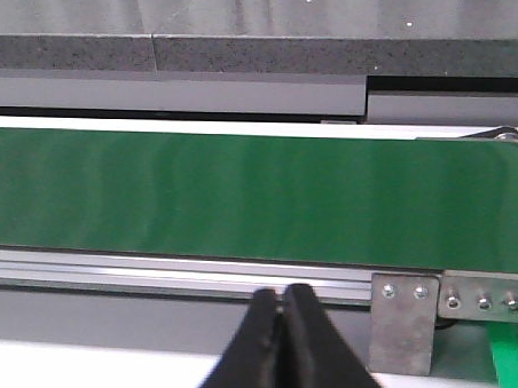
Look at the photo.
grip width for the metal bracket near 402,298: 3.2 centimetres
